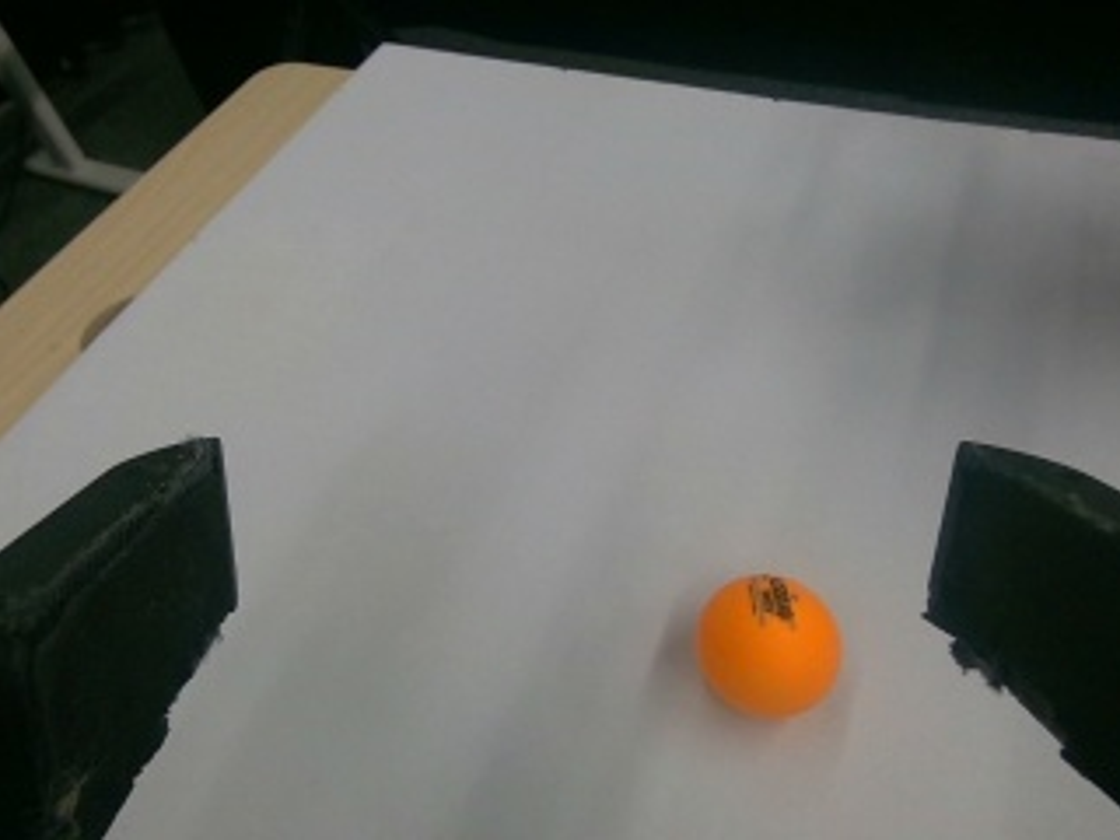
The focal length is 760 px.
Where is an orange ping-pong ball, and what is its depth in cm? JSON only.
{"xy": [768, 642], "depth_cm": 20.4}
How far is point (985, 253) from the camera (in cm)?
33.2
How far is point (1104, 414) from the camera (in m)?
0.279
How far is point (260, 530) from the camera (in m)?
0.287
